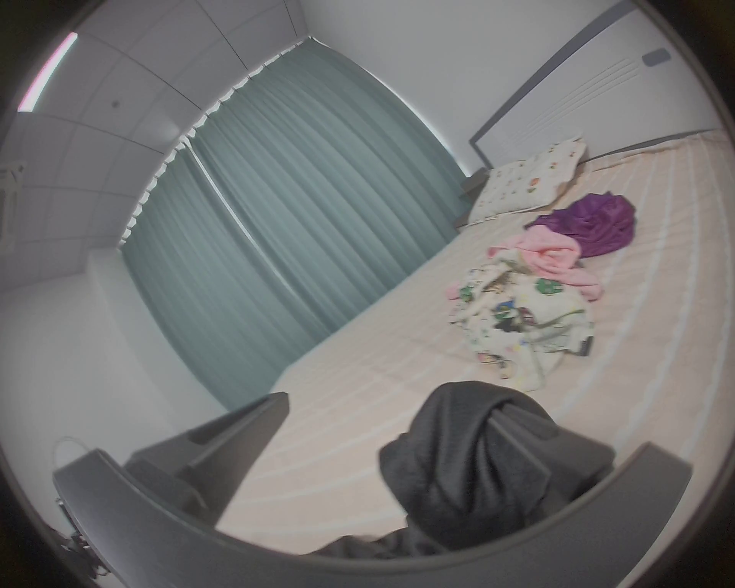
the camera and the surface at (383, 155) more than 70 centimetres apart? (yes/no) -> yes
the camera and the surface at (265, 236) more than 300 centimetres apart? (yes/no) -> no
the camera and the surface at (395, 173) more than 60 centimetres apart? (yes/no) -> yes
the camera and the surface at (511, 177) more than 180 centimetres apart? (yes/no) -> no
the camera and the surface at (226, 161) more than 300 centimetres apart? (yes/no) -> no
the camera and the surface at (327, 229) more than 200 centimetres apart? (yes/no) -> no
